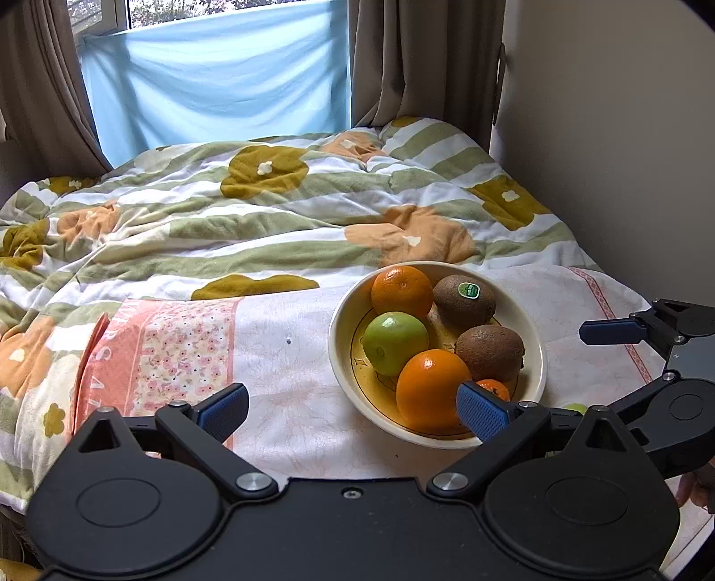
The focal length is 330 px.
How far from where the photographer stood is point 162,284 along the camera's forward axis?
0.640 metres

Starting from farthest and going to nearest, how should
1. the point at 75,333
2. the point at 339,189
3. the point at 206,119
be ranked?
the point at 206,119
the point at 339,189
the point at 75,333

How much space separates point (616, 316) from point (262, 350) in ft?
1.449

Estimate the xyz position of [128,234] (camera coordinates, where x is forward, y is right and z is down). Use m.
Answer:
(0.723, -0.595, -0.202)

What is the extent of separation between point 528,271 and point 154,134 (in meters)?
1.521

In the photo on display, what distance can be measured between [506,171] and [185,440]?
57.44 inches

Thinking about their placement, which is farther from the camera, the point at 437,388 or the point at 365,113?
the point at 365,113

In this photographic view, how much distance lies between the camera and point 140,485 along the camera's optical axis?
51 mm

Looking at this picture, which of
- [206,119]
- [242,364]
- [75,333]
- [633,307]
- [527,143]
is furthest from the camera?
[206,119]

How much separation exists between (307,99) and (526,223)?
40.82 inches

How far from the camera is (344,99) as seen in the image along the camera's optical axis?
1239 millimetres

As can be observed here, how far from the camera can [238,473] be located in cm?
6.2

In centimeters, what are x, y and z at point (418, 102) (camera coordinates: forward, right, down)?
(101.9, 24.0, -75.6)

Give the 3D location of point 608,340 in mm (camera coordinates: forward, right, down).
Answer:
(188, 185, 21)

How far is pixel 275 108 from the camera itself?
1206mm

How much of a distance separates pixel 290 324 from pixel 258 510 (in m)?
0.285

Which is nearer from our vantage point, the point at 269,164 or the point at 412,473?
the point at 412,473

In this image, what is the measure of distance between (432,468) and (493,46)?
56.82 inches

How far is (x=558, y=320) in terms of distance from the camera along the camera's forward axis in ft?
1.120

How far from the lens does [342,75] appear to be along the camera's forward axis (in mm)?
1159

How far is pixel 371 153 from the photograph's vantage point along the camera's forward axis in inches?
40.64

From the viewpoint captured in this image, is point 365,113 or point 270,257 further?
point 365,113

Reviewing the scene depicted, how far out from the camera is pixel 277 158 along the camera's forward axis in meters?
0.857
